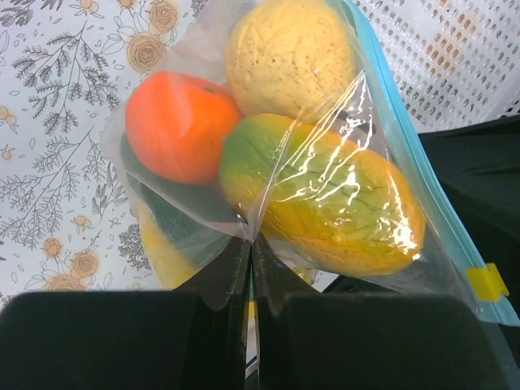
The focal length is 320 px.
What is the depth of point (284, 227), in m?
0.140
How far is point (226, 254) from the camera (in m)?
0.108
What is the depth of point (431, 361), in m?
0.029
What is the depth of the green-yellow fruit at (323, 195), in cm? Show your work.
True size ≈ 5.2 cm
Edge pixels: (293, 242), (356, 145)
Size in the image = sqrt((356 - 293)^2 + (242 - 145)^2) = 116 px
Distance from the camera = focal length * true size / size in the image = 320 * 5.2 / 116 = 14.3 cm
